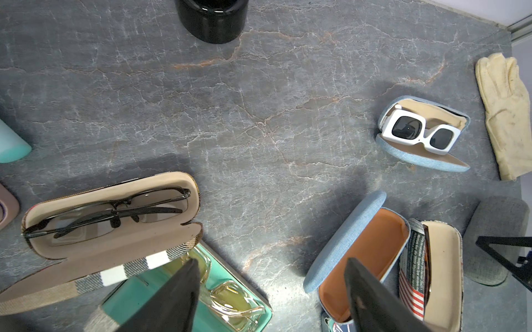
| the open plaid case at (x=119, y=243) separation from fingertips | 189 millimeters. |
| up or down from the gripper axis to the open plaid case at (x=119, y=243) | Down. |
